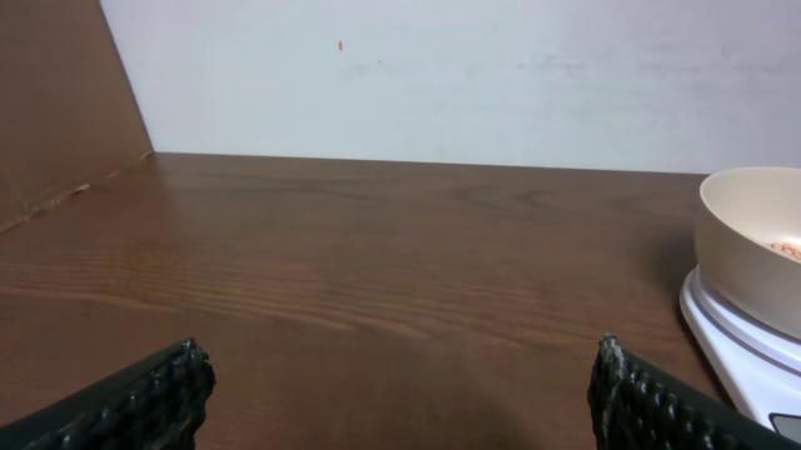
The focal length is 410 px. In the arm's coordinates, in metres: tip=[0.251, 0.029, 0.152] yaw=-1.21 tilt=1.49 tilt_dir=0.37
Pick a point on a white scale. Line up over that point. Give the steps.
White scale: pixel (752, 354)
Spot straight below the gripper: below the image
Offset right in the image ≈ 0.229 m
Offset up in the image ≈ 0.123 m
Image right, in the arm's axes = (cos(yaw), sin(yaw)) = (cos(-1.21), sin(-1.21)) = (0.353, -0.936)
Image up, in the arm's axes = (-sin(yaw), cos(yaw)) = (0.936, 0.353)
Move = offset right × image right + offset up × image up = 0.229 × (0.353, -0.936) + 0.123 × (0.936, 0.353) = (0.196, -0.171) m
Goal = tip + move = (0.251, 0.029) + (0.196, -0.171) = (0.447, -0.142) m
Distance to move = √(0.196² + (-0.171)²) = 0.260 m
Lined up before moving (within 0.02 m)? 0.260 ≥ 0.02, so no
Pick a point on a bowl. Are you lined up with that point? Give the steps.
Bowl: pixel (749, 218)
Spot straight below the gripper: below the image
Offset right in the image ≈ 0.285 m
Offset up in the image ≈ 0.228 m
Image right, in the arm's axes = (cos(yaw), sin(yaw)) = (cos(-1.21), sin(-1.21)) = (0.353, -0.936)
Image up, in the arm's axes = (-sin(yaw), cos(yaw)) = (0.936, 0.353)
Move = offset right × image right + offset up × image up = 0.285 × (0.353, -0.936) + 0.228 × (0.936, 0.353) = (0.314, -0.186) m
Goal = tip + move = (0.251, 0.029) + (0.314, -0.186) = (0.565, -0.157) m
Distance to move = √(0.314² + (-0.186)²) = 0.365 m
Lined up (within 0.02 m)? 0.365 ≥ 0.02, so no
